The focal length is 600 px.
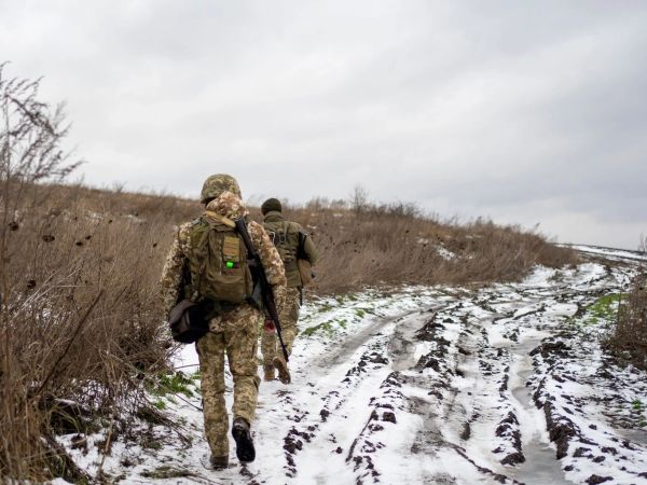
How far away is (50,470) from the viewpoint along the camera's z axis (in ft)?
10.3

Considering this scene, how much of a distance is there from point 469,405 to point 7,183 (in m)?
4.35

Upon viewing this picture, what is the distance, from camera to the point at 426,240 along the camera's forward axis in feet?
69.5

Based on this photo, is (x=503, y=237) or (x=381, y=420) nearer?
(x=381, y=420)

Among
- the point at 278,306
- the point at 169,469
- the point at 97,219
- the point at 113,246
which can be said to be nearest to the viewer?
the point at 169,469

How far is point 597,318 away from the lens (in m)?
11.0

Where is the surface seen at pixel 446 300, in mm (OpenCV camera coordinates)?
(2814, 1317, 13818)

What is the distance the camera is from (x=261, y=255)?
4395 mm

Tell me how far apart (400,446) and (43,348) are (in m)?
2.51

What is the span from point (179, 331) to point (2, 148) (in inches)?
62.1

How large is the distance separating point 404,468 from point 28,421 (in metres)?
2.29

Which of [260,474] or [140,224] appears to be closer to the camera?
[260,474]

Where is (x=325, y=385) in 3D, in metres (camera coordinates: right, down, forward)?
(0.02, 1.49, 6.29)

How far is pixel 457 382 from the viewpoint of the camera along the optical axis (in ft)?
21.3

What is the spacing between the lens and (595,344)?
8.76 meters

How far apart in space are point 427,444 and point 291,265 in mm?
2880

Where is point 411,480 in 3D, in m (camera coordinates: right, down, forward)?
(0.54, 1.47, 3.75)

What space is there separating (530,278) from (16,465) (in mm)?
19062

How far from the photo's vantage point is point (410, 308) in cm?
1213

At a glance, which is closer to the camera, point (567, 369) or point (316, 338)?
point (567, 369)

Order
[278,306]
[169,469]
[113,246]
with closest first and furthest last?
[169,469] < [278,306] < [113,246]

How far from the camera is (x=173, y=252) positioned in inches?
167

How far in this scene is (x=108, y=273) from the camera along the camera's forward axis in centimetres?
537
